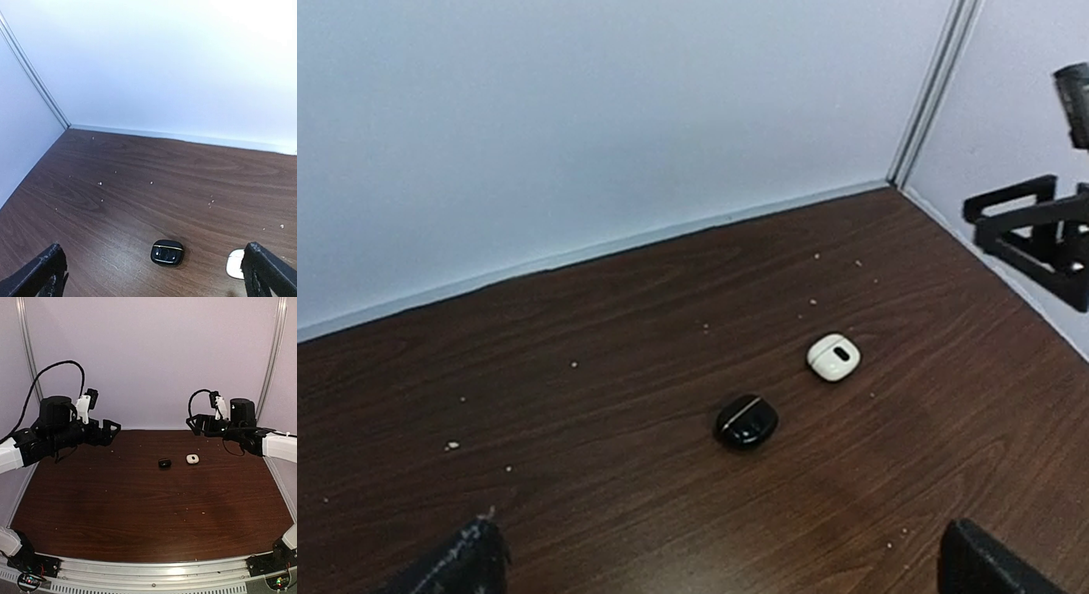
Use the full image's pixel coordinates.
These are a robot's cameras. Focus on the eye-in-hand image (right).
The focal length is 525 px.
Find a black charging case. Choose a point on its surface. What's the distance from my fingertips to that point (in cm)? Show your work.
Where the fingertips would meet: at (722, 556), depth ~ 9.3 cm
Black charging case: at (746, 420), depth ~ 44.5 cm
Forward = object depth - fingertip depth = 44.5 - 9.3 = 35.2 cm
Right of the fingertips ~ 2.5 cm
Down from the fingertips ~ 6.5 cm
Distance = sqrt(forward**2 + right**2 + down**2) = sqrt(35.2**2 + 2.5**2 + 6.5**2) = 35.9 cm
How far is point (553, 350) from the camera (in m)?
0.489
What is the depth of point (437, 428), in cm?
40.1
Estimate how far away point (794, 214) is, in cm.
72.8
